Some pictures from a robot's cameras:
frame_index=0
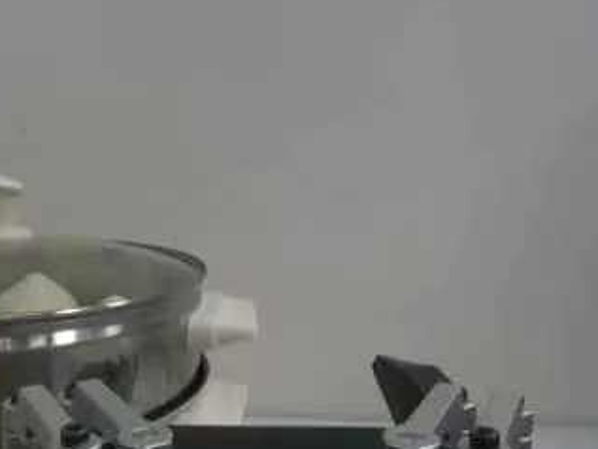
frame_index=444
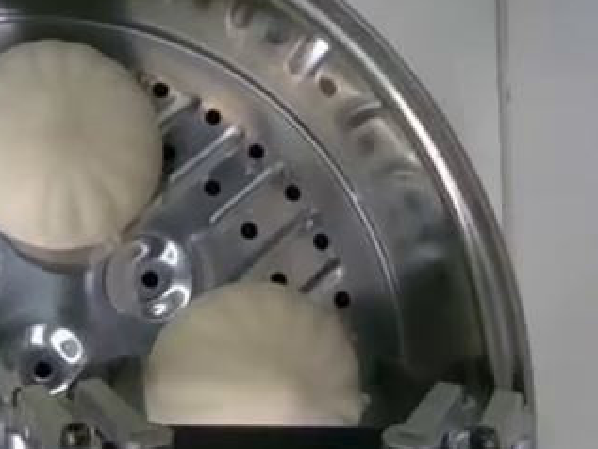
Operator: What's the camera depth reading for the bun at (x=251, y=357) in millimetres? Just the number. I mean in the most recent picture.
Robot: 195
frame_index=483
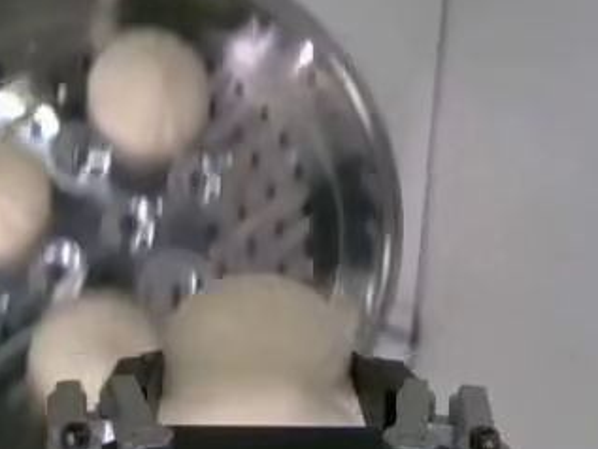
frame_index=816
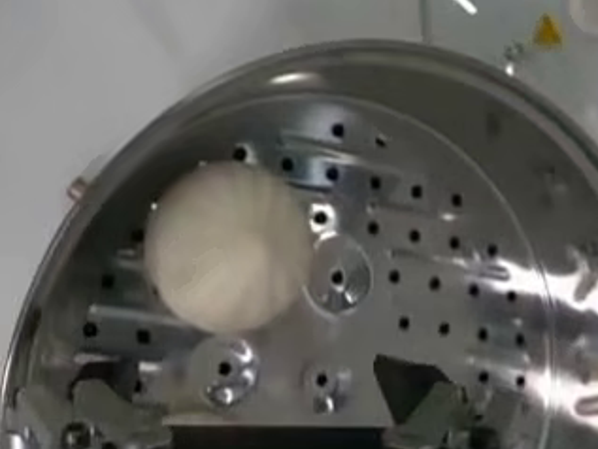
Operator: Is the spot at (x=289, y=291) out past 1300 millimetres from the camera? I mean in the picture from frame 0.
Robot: No
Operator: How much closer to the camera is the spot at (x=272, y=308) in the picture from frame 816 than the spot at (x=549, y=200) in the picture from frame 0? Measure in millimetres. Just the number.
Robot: 451
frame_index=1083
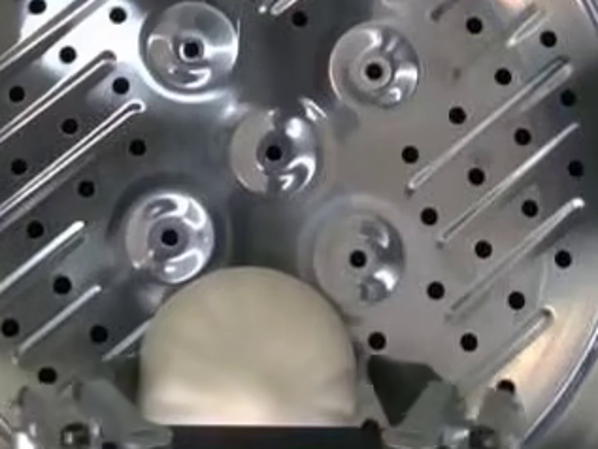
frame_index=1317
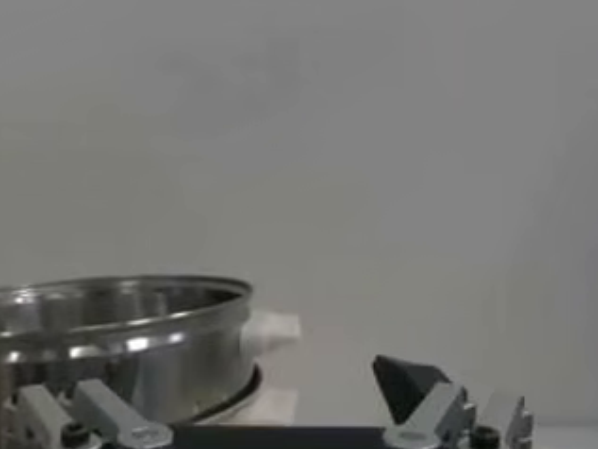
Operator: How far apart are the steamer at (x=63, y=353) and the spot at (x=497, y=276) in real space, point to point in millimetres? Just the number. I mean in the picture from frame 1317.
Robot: 564
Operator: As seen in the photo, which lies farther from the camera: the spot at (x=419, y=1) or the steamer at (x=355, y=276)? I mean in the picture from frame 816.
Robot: spot at (x=419, y=1)
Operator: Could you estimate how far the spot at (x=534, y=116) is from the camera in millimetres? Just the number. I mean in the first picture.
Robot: 708
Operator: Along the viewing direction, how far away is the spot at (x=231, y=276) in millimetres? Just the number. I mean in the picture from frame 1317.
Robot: 776
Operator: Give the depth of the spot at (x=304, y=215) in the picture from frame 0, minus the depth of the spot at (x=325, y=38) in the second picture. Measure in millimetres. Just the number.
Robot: 507
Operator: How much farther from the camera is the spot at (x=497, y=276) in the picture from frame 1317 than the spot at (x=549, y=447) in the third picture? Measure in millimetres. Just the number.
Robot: 168
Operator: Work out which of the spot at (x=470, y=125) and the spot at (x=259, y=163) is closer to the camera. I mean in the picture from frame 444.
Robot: spot at (x=259, y=163)
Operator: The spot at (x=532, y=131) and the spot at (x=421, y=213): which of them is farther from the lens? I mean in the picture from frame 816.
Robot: spot at (x=421, y=213)
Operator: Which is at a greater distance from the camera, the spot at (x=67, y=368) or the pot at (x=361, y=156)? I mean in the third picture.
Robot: pot at (x=361, y=156)
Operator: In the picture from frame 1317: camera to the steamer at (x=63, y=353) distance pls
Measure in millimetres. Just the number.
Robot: 354
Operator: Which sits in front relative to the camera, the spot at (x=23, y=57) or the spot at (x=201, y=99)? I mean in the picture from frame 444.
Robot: spot at (x=23, y=57)
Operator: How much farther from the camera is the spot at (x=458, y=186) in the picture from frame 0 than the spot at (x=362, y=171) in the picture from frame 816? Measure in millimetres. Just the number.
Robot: 382
